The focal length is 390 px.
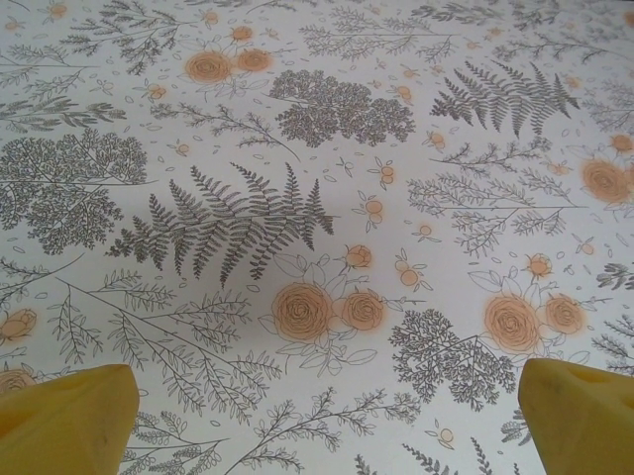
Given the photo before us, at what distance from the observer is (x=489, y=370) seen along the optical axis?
25.2 centimetres

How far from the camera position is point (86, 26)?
1.156ft

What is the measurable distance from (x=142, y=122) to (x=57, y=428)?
11.49 inches

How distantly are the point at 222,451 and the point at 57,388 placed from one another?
0.165 metres

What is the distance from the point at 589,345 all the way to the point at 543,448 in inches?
9.08

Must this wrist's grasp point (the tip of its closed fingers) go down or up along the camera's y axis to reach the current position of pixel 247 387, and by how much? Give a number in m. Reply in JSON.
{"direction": "down", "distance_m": 0.056}

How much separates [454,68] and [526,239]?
18.9cm

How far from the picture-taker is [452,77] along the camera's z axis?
0.373 metres

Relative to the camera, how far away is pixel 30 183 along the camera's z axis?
276mm

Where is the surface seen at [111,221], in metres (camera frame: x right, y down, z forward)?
(-0.147, -0.012, 0.270)

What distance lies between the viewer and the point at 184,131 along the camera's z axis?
12.27 inches

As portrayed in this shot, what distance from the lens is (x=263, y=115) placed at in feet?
1.074

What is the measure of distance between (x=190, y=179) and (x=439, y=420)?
0.239 m

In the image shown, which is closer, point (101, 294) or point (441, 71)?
point (101, 294)

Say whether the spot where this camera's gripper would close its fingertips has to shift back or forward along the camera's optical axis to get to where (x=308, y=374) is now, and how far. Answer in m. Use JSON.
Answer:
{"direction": "forward", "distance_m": 0.146}

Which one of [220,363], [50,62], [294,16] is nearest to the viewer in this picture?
[220,363]

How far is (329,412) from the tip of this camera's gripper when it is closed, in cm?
15.5

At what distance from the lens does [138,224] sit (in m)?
0.272

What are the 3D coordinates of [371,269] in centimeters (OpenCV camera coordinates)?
(3.7, 2.2, 27.5)

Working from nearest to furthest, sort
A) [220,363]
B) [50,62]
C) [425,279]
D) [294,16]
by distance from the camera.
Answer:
1. [220,363]
2. [425,279]
3. [50,62]
4. [294,16]

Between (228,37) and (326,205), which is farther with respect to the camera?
(228,37)

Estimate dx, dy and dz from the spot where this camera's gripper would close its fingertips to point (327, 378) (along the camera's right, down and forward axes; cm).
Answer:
(0.3, 5.3, 14.6)

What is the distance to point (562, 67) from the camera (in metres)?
0.399

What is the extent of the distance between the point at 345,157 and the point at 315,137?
3.1cm

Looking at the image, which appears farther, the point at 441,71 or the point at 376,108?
the point at 441,71

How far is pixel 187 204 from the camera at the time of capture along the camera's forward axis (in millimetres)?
283

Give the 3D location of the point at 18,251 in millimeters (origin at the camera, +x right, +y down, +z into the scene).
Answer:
(-201, 9, 254)
